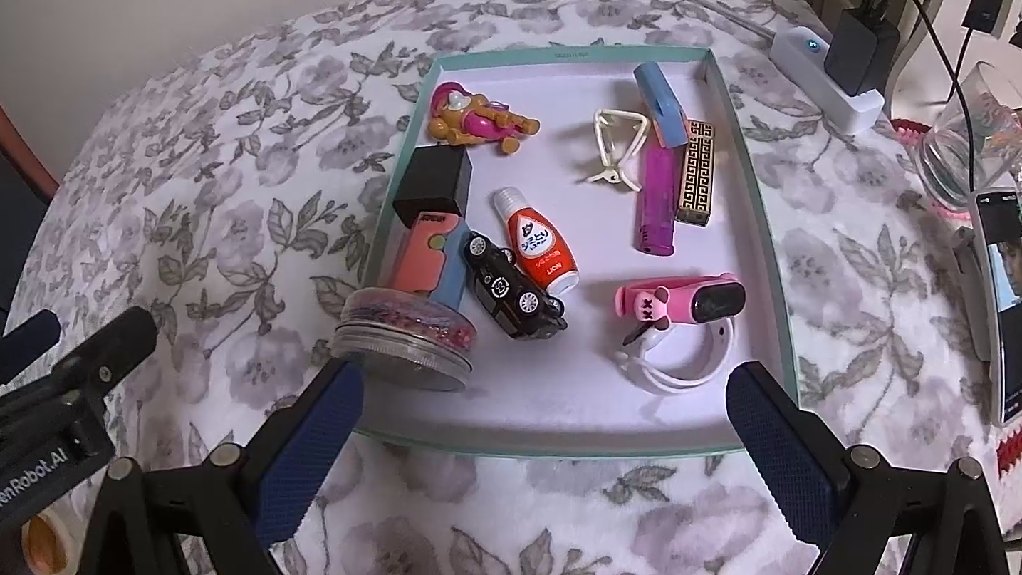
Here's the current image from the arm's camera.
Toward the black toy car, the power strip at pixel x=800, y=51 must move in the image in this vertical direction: down.
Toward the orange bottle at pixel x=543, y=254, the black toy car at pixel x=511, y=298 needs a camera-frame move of 1.6 cm right, 2.2 cm up and 2.1 cm forward.
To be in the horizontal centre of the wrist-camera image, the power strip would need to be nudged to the left.
